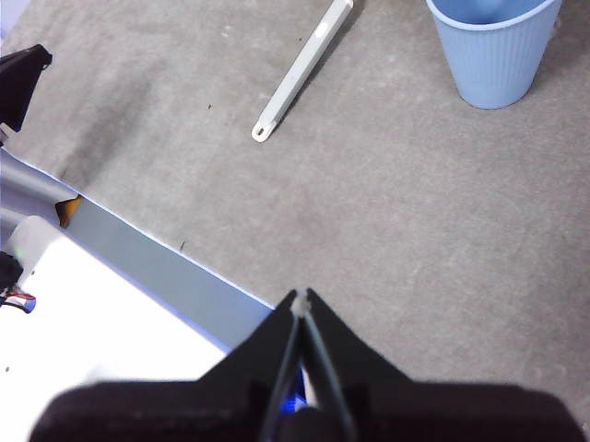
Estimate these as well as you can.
Input: Tell me the distance from the camera to point (x=495, y=428). Give it in millimetres. Answer in JSON.
Output: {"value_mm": 54}
Input: Tell me the distance from the camera to the cup at (x=494, y=48). Give it in millimetres. Answer in JSON.
Output: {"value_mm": 255}
Input: Tell me the distance from the camera to the brush handle at (x=300, y=71). Give it in millimetres. Answer in JSON.
Output: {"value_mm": 398}
Input: Tell me the distance from the camera to point (x=100, y=341). Give it in millimetres. Answer in JSON.
Output: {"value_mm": 408}
Input: Tell me the distance from the camera to point (x=25, y=274). Give it in millimetres. Answer in JSON.
Output: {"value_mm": 481}
